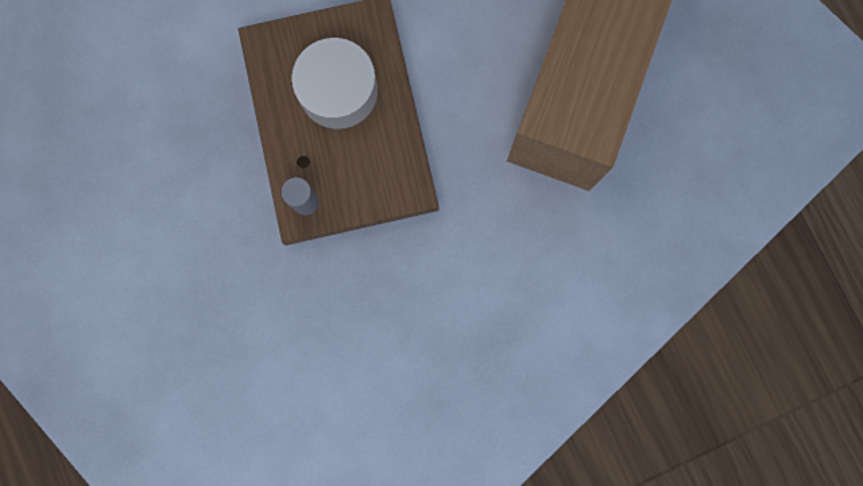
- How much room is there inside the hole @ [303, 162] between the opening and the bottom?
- ~5mm
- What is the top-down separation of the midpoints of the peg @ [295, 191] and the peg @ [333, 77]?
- ~51mm
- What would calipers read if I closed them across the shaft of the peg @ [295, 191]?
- ~12mm
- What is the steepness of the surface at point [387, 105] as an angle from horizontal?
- ~0°
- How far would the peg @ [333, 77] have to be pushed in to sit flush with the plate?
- ~17mm
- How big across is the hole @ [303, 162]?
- ~6mm
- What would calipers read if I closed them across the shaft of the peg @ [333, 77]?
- ~35mm
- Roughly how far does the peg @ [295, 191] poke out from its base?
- ~22mm
